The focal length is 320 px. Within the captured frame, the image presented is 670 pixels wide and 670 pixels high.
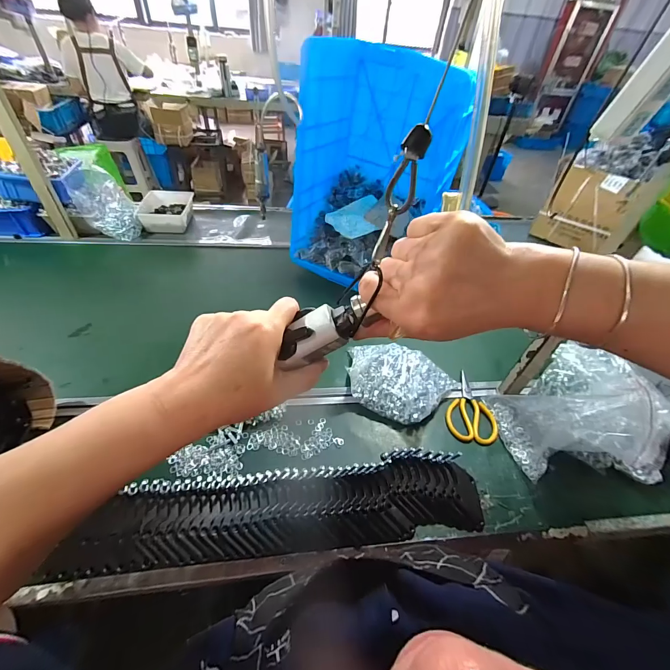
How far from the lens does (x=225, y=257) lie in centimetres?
119.4

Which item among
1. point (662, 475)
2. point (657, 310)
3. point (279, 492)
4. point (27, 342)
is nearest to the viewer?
point (657, 310)

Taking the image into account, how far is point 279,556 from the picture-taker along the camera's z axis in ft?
1.65

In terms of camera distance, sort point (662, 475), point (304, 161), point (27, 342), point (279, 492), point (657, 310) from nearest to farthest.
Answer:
point (657, 310), point (279, 492), point (662, 475), point (304, 161), point (27, 342)

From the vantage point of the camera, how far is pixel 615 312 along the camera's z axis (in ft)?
0.63

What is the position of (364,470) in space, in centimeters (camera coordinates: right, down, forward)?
(5.3, 23.9, 56.8)

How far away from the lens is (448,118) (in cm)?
85.7

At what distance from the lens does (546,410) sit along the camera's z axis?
0.64 m

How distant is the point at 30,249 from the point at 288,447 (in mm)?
1020

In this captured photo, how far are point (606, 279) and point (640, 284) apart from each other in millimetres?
16

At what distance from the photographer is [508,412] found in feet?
2.30

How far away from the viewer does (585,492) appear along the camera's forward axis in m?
0.61

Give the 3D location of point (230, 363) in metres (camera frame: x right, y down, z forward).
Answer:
(-0.069, 0.019, 0.214)

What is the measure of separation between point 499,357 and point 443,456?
1.104 ft

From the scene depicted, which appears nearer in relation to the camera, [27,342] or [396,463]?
[396,463]

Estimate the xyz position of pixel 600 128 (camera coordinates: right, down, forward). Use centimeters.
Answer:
(35.6, -27.7, 43.3)

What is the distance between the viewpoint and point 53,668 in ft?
0.54

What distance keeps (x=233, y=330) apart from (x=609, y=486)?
0.78m

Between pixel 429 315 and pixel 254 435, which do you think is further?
pixel 254 435

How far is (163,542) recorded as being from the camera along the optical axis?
19.07 inches

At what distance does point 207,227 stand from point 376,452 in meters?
0.99

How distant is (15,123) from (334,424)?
112.4 cm

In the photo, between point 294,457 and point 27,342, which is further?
point 27,342
